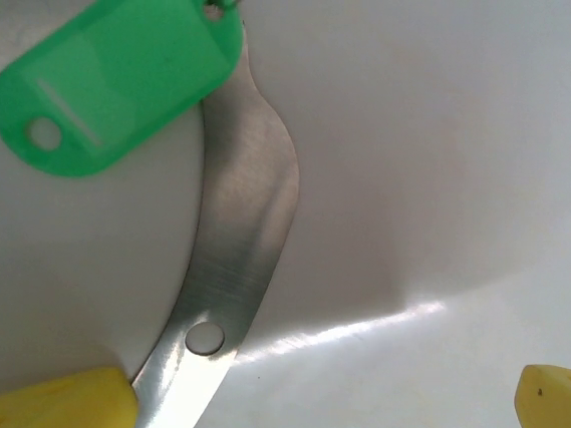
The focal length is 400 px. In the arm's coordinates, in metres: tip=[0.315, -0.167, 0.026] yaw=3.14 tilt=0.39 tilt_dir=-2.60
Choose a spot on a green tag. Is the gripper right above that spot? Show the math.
Green tag: at (129, 64)
Where the gripper would land: (306, 365)
Error right in the image ≈ -0.033 m
Error up in the image ≈ 0.071 m
Image right, in the arm's axes = (cos(yaw), sin(yaw)) = (cos(3.14), sin(3.14)) = (-1.000, 0.002)
Image up, in the arm's axes = (-sin(yaw), cos(yaw)) = (-0.002, -1.000)
Move = error right × image right + error up × image up = -0.033 × (-1.000, 0.002) + 0.071 × (-0.002, -1.000) = (0.033, -0.071) m
Target = tip + move = (0.315, -0.167) + (0.033, -0.071) = (0.348, -0.238) m
Distance to move = √(0.033² + (-0.071)²) = 0.078 m
Lined up (within 0.02 m)? 0.078 ≥ 0.02, so no
